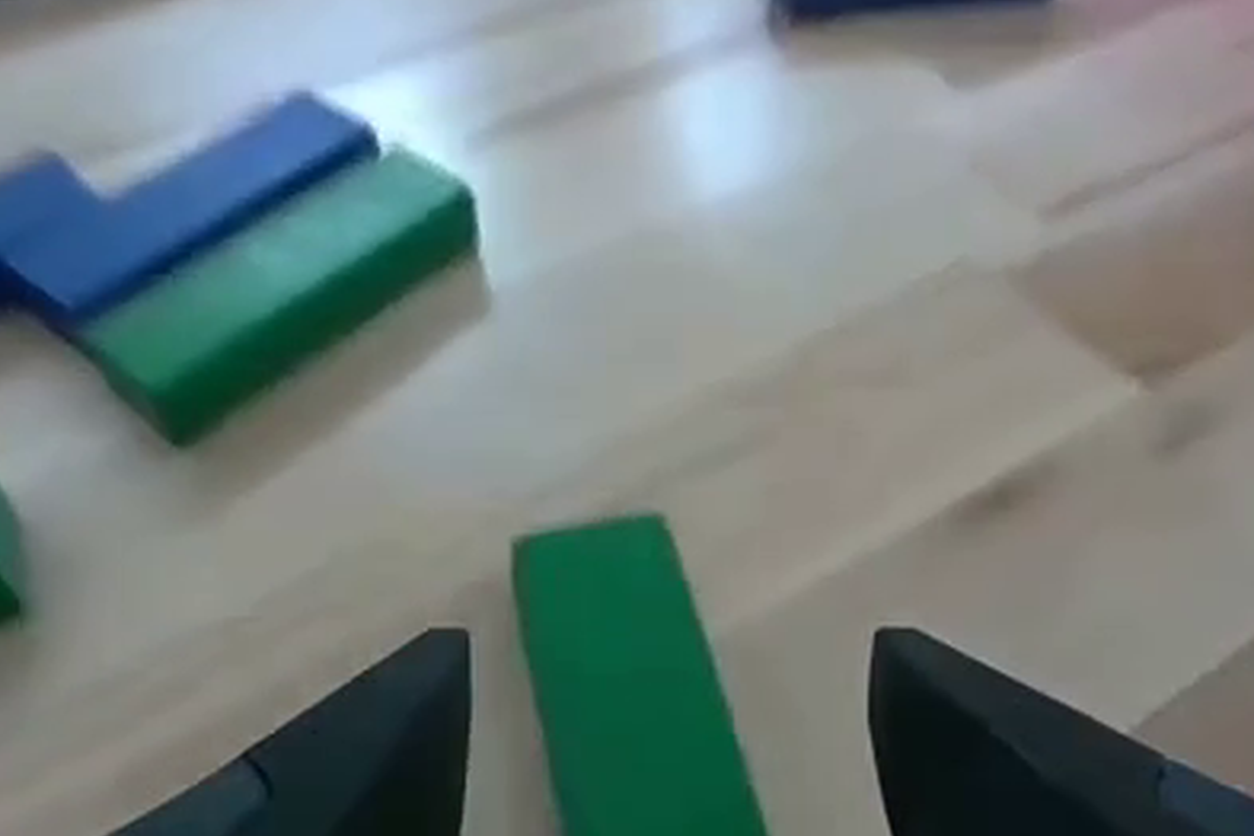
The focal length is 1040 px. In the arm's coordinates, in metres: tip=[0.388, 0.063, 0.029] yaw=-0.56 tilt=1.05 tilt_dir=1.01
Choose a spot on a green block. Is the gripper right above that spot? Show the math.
Green block: at (652, 796)
Spot straight below the gripper: (668, 794)
Error right in the image: about -0.002 m
Error up in the image: about -0.001 m
Image right, in the arm's axes = (cos(yaw), sin(yaw)) = (cos(-0.56), sin(-0.56)) = (0.847, -0.531)
Image up, in the arm's axes = (-sin(yaw), cos(yaw)) = (0.531, 0.847)
Move = error right * image right + error up * image up = -0.002 * (0.847, -0.531) + (-0.001) * (0.531, 0.847) = (-0.002, 0.000) m
Target = tip + move = (0.388, 0.063) + (-0.002, 0.000) = (0.386, 0.063) m
Distance to move = sqrt((-0.002)^2 + 0.000^2) = 0.002 m
Lined up (within 0.02 m)? 0.002 < 0.02, so yes
